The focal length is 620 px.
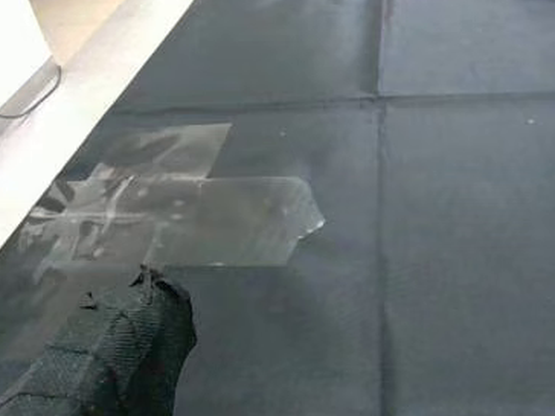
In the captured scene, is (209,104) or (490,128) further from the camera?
(209,104)

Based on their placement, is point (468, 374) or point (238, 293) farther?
point (238, 293)

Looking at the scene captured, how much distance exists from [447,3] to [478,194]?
231 mm

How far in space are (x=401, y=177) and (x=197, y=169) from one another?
93mm

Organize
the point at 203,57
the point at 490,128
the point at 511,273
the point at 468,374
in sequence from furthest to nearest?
the point at 203,57 > the point at 490,128 > the point at 511,273 > the point at 468,374

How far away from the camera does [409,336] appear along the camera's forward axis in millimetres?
187

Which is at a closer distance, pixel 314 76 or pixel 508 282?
pixel 508 282

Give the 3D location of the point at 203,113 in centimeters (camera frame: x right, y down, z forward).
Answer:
(-3.8, -4.9, 33.5)

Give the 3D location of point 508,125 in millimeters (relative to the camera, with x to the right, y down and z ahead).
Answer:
(108, -39, 284)

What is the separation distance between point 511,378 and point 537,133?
0.471 ft

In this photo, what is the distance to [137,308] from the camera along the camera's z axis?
8.6cm

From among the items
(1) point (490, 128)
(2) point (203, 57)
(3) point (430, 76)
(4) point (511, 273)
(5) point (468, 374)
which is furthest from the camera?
(2) point (203, 57)

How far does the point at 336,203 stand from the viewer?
0.823 ft

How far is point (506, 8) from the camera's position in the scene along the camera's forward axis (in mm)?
405

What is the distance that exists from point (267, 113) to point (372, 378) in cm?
18.1

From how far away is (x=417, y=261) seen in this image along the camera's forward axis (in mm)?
216

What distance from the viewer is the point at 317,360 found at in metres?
0.186

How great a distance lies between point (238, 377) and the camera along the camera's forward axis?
184 millimetres

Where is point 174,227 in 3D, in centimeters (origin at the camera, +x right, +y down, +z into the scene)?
(-4.1, 0.8, 25.4)

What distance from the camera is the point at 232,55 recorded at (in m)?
0.396

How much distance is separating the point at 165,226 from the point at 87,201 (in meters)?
0.045

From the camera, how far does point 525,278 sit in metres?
0.200

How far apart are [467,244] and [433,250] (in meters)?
0.012
